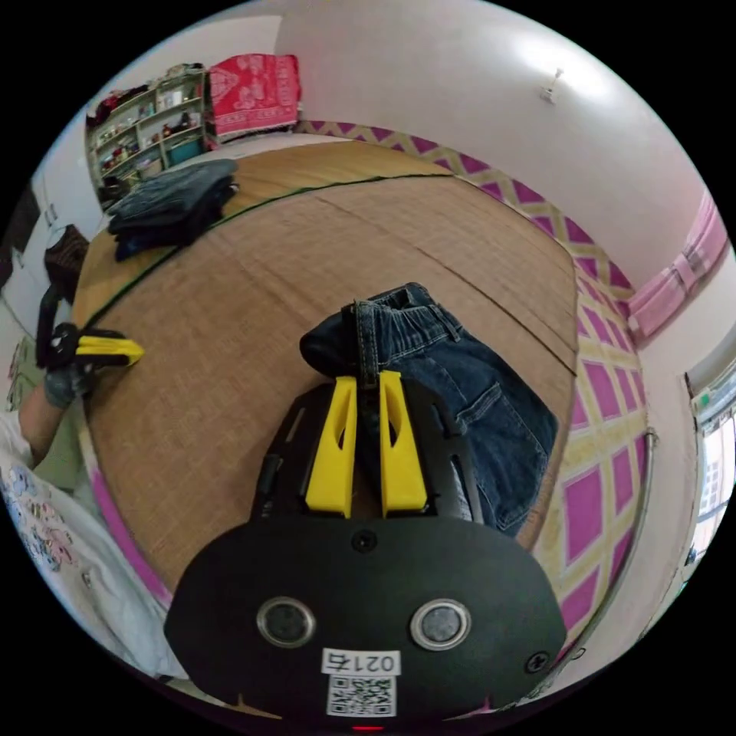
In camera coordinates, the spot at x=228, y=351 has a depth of 0.270 m.
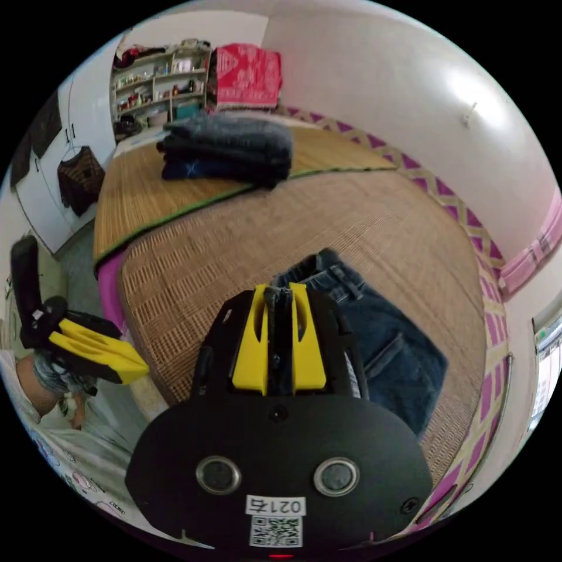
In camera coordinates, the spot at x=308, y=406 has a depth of 0.046 m.
